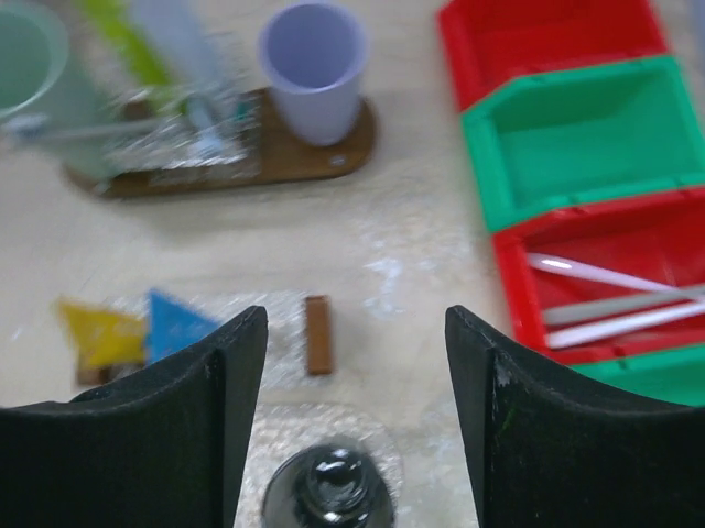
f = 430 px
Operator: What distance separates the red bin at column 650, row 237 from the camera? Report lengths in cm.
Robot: 41.2
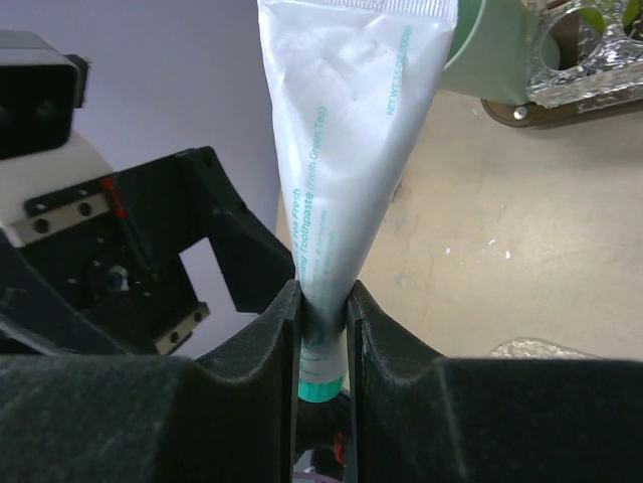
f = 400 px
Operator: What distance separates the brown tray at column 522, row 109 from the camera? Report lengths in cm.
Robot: 34.7
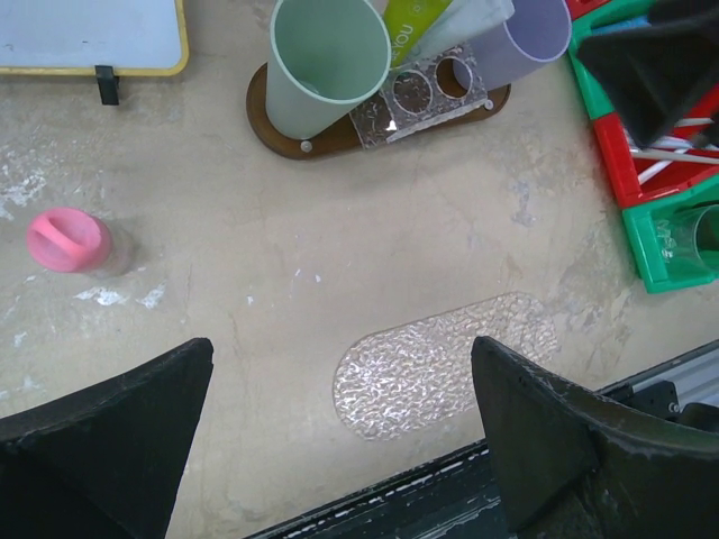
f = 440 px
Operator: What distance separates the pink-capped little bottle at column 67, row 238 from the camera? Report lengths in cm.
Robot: 26.5
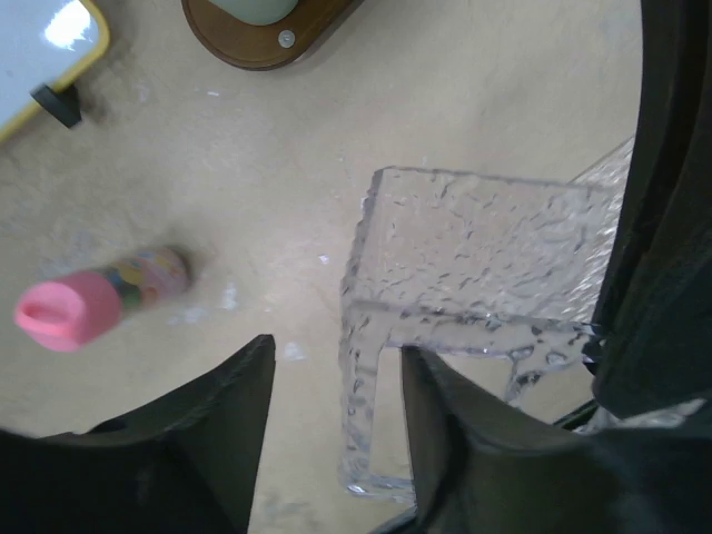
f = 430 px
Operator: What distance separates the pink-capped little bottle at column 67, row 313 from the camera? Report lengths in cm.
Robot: 23.4
